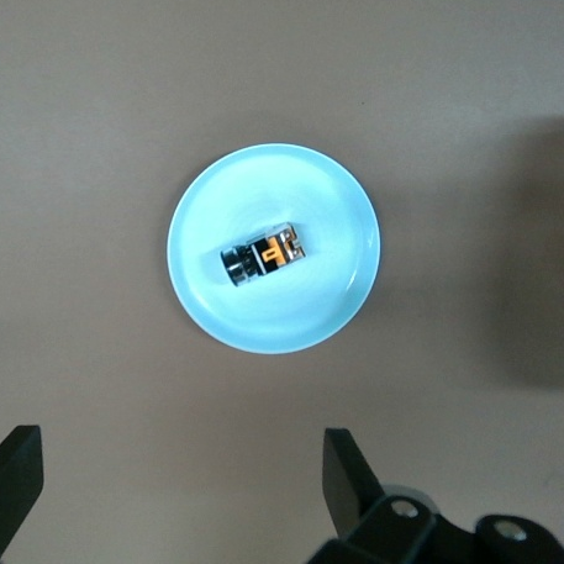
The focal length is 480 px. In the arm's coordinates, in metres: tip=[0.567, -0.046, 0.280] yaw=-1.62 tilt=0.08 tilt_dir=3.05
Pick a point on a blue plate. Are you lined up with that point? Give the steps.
Blue plate: at (262, 186)
Going straight down, the gripper lands at: (202, 290)
Gap right in the image ≈ 0.056 m
Gap up in the image ≈ 0.093 m
Image right, in the arm's axes = (cos(yaw), sin(yaw)) = (cos(-1.62), sin(-1.62)) = (-0.049, -0.999)
Image up, in the arm's axes = (-sin(yaw), cos(yaw)) = (0.999, -0.049)
Move = gap right * image right + gap up * image up = 0.056 * (-0.049, -0.999) + 0.093 * (0.999, -0.049) = (0.090, -0.061) m
New position = tip + move = (0.567, -0.046) + (0.090, -0.061) = (0.657, -0.107) m
Length of the move = sqrt(0.090^2 + (-0.061)^2) = 0.109 m
Lined up (within 0.02 m)? 0.109 >= 0.02, so no
